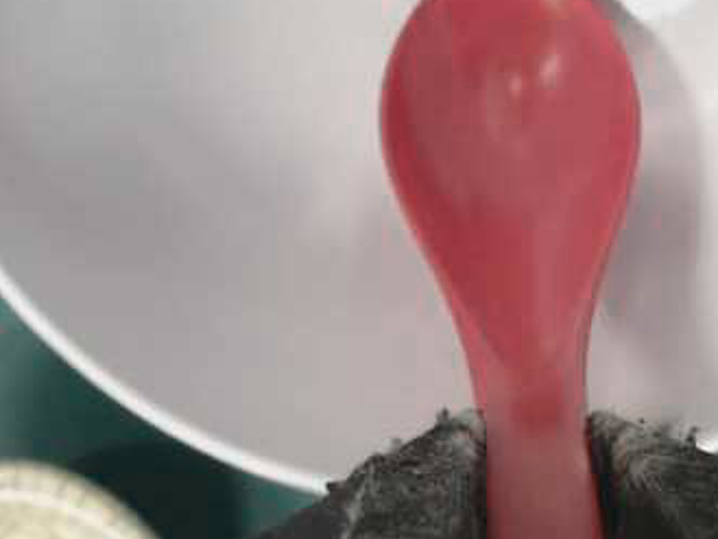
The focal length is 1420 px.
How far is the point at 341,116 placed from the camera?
0.803 feet

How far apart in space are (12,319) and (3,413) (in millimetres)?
20

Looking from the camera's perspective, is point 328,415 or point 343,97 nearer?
point 328,415

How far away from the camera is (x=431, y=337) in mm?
224

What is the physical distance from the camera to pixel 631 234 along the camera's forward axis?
0.764ft

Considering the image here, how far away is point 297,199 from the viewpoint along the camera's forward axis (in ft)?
0.78

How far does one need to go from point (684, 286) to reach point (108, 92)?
0.310 ft

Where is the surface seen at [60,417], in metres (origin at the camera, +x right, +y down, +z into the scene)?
(-0.060, 0.030, 0.287)

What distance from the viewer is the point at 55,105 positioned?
218 millimetres

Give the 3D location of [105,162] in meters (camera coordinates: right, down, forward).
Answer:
(-0.039, -0.016, 0.223)

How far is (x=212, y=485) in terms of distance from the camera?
0.933 ft

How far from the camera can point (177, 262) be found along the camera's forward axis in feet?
0.73

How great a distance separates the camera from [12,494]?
26.5cm

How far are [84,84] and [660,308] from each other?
0.312ft

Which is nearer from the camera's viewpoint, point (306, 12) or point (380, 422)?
point (380, 422)

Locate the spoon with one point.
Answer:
(516,132)

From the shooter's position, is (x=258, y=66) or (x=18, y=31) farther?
(x=258, y=66)
